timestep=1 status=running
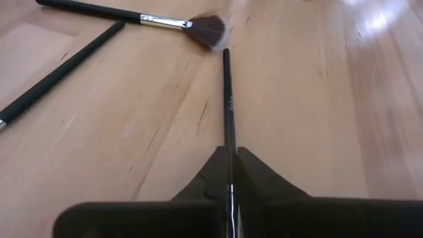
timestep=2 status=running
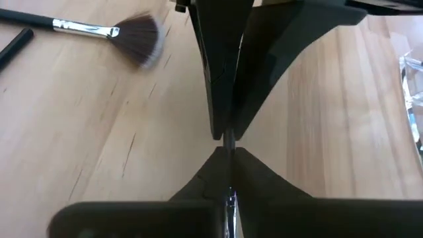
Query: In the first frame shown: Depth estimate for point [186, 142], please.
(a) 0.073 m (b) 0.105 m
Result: b
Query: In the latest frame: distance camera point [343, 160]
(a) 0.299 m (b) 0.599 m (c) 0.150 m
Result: c
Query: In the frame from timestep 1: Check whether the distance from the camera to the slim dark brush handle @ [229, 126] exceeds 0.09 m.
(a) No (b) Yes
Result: b
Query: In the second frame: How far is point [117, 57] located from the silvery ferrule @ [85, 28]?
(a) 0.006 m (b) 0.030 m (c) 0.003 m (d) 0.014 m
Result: b
